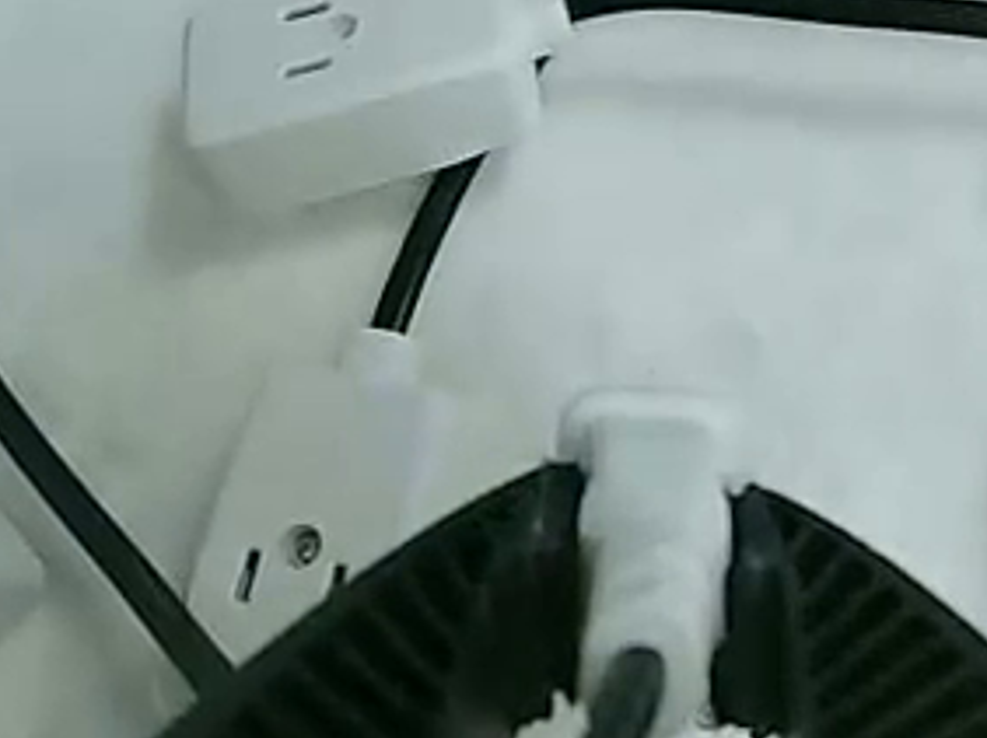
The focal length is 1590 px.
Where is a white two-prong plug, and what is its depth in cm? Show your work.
Pixel: (645, 463)
Endpoints: (586, 564), (726, 564)
Size in pixels = 726 - 586 = 140 px
Physical size ~ 1.1 cm
Depth = focal length * physical size / size in pixels = 1590 * 1.1 / 140 = 12.5 cm
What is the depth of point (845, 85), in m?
0.24
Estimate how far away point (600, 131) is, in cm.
24.2
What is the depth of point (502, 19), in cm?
22.2
